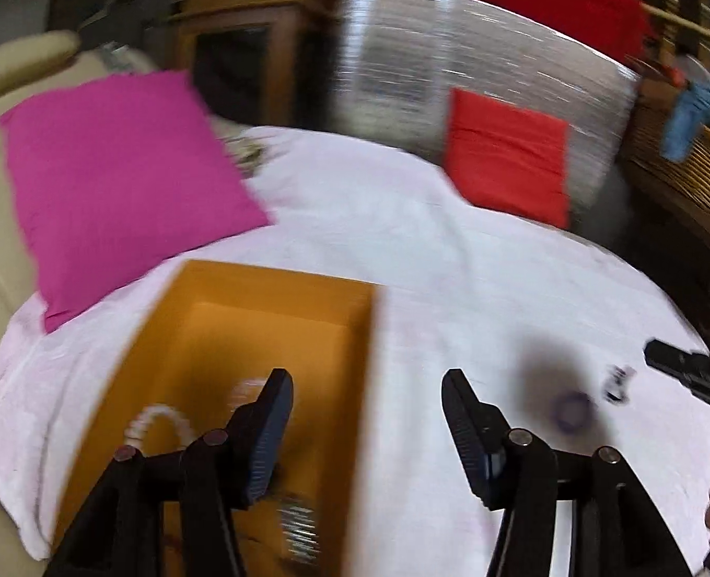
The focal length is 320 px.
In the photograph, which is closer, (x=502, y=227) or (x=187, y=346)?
(x=187, y=346)

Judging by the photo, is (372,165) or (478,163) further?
(478,163)

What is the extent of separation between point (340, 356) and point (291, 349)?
4.6 centimetres

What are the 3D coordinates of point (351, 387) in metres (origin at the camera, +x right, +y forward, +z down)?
(-0.003, 0.260, 0.082)

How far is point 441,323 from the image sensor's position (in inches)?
13.81

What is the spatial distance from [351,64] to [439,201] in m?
0.625

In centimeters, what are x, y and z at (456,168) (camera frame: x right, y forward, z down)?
(26.6, 78.0, -32.0)

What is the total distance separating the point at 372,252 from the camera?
0.454m

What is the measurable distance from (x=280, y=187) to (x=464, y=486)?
1.805 feet

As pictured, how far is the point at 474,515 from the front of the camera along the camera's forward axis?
0.617ft

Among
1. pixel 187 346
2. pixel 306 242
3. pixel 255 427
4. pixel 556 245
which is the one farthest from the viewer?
pixel 556 245

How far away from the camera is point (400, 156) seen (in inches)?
25.98

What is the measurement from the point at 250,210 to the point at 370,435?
0.375 metres

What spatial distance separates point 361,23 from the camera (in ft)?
2.418

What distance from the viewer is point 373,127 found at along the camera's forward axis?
0.959 m

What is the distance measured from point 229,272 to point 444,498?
27.2cm

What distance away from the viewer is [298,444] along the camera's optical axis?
22.2 cm

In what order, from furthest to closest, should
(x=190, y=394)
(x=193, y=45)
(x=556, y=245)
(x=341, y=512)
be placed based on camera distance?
(x=193, y=45) > (x=556, y=245) > (x=190, y=394) > (x=341, y=512)

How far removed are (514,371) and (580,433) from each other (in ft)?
0.340

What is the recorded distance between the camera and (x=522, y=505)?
4.8cm

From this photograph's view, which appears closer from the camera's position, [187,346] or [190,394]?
[190,394]

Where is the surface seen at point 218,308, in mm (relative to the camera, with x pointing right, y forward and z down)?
(-145, 318, 20)

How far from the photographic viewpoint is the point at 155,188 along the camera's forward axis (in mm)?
349
